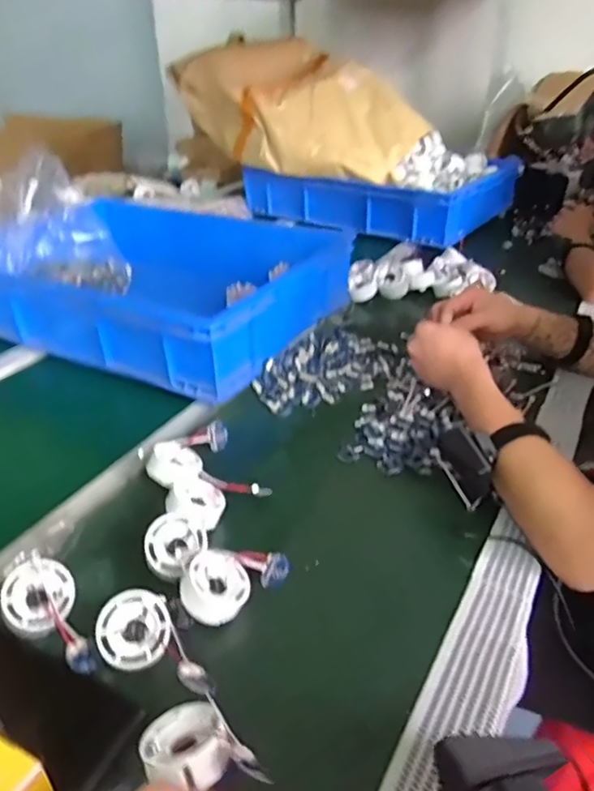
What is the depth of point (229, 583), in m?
0.48
